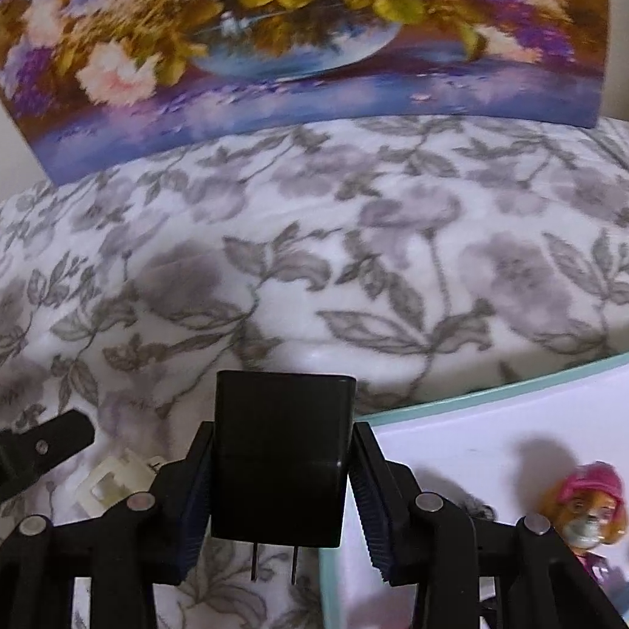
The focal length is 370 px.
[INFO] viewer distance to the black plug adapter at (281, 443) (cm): 10.5
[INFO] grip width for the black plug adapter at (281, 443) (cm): 4.0
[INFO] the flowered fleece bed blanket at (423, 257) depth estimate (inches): 8.0
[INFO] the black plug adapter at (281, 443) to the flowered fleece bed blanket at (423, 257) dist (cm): 15.0
